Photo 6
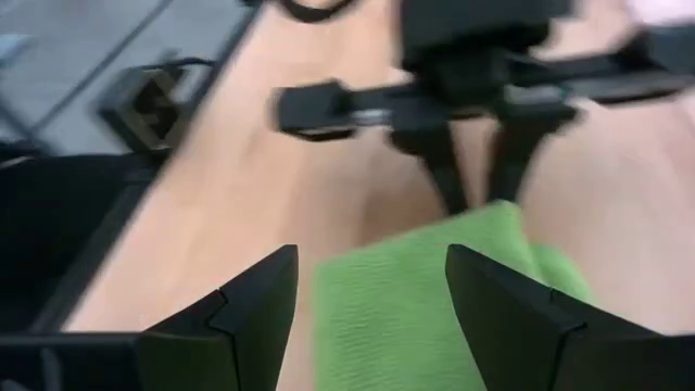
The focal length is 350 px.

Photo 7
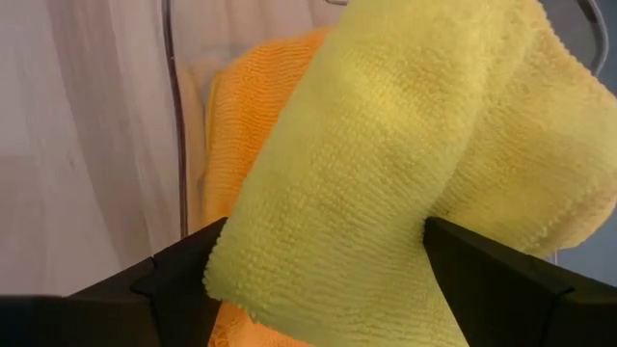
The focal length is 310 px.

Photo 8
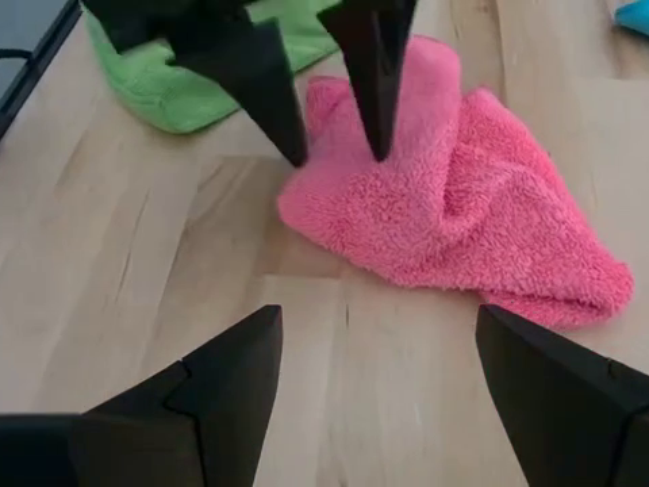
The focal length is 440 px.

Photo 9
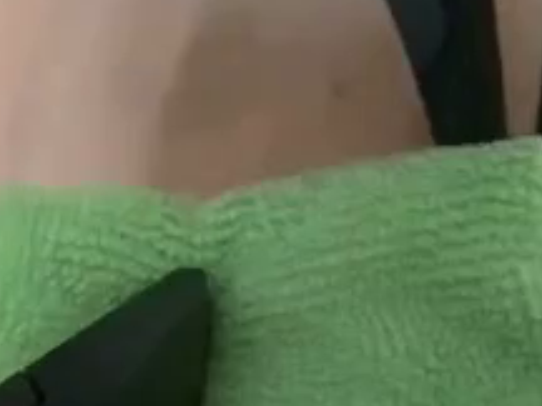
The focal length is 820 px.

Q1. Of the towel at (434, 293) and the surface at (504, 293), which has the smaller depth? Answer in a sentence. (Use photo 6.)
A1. The surface at (504, 293) is nearer the lens.

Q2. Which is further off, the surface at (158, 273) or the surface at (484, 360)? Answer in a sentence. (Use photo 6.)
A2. The surface at (158, 273) is deeper.

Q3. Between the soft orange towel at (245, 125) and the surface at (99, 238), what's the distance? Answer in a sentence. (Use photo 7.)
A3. I get 4.1 inches.

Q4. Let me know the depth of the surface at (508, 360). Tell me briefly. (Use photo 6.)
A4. Close to 3.0 inches.

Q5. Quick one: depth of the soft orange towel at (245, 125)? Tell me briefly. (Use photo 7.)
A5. Somewhere near 5.6 inches.

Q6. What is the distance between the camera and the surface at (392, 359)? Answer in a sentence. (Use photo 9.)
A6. That's 3.9 inches.

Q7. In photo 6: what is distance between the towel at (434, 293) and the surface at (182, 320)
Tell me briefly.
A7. 3.9 inches

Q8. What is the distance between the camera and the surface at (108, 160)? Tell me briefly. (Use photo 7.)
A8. Maybe 6.6 inches.

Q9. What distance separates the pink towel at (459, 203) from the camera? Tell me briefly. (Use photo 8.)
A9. Looks like 8.1 inches.

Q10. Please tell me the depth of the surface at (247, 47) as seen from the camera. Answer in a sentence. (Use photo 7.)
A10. It's roughly 7.5 inches from the lens.

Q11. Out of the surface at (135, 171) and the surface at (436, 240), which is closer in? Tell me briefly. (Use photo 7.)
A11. The surface at (436, 240).

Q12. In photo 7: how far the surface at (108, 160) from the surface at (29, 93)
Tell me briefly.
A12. About 1.9 inches, straight-line.

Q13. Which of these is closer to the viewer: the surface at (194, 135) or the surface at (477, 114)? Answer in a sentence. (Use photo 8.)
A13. The surface at (477, 114) is nearer.

